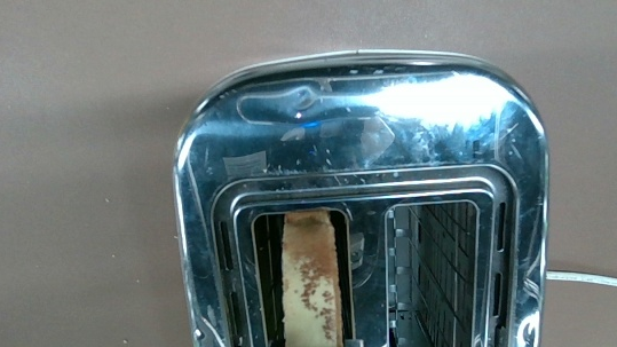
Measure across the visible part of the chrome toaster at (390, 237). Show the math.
True size ≈ 14.8 cm
Endpoints: (179, 220), (544, 250)
Size in the image = sqrt((544 - 179)^2 + (250 - 220)^2) = 366 px
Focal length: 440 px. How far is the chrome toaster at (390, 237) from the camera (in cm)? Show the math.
Distance = focal length * true size / size in the image = 440 * 14.8 / 366 = 17.8 cm
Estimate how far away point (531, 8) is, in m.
0.32
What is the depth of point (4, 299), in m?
0.37
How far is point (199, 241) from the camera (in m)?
0.17
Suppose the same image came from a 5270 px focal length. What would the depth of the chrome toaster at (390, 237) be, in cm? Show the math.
Distance = focal length * true size / size in the image = 5270 * 14.8 / 366 = 213.1 cm
